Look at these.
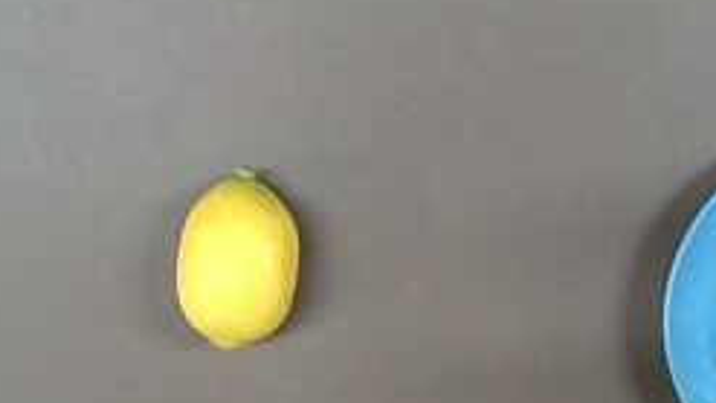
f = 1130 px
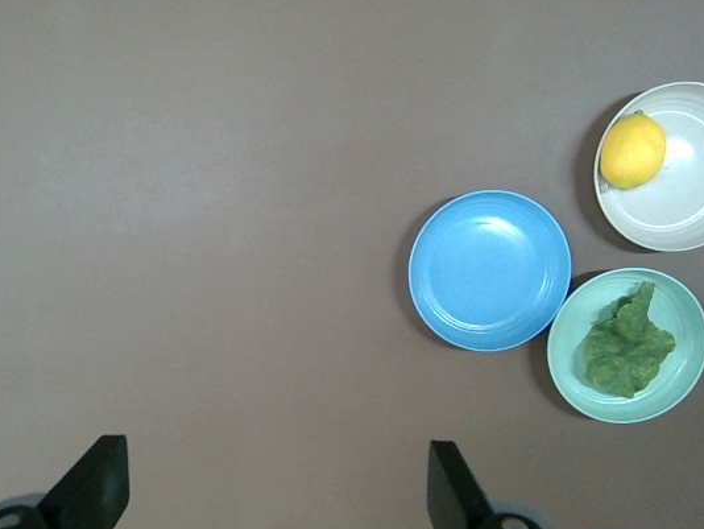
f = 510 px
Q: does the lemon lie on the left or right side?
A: right
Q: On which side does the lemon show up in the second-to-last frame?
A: left
